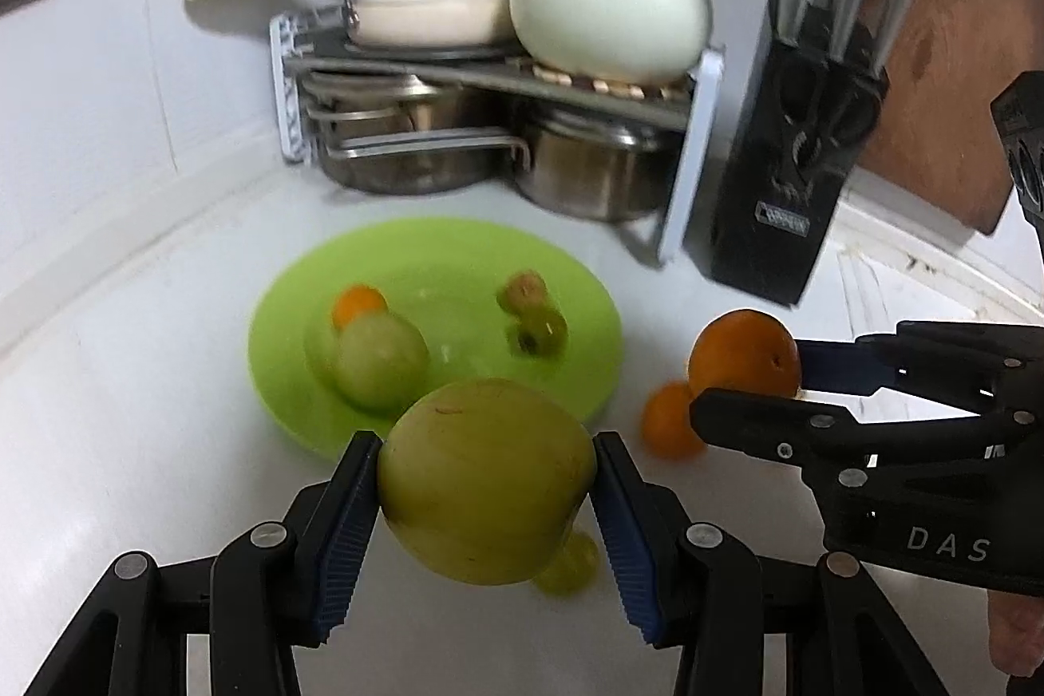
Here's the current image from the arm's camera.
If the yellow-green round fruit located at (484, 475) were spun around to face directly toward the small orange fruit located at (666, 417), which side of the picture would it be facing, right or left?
right
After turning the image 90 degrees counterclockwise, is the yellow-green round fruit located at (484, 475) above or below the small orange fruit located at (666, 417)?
below
